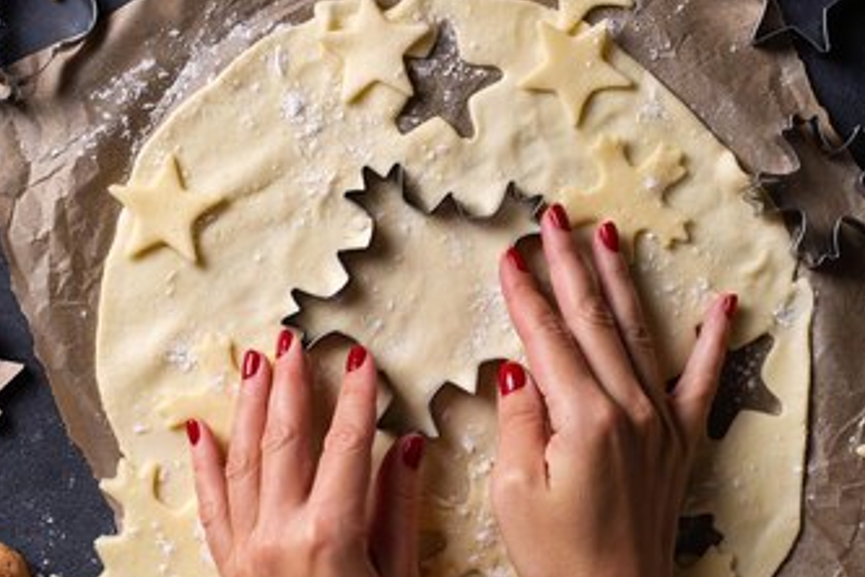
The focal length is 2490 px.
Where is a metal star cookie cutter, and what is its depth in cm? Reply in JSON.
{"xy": [364, 248], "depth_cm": 107.3}
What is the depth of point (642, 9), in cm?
108.2
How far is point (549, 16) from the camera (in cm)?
107.6
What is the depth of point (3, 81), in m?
1.08
